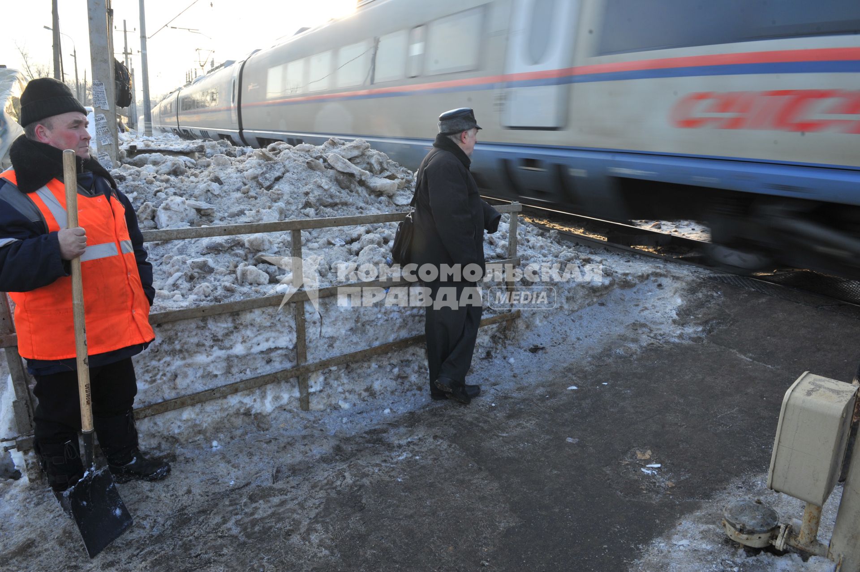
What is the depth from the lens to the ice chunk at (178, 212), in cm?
475.8
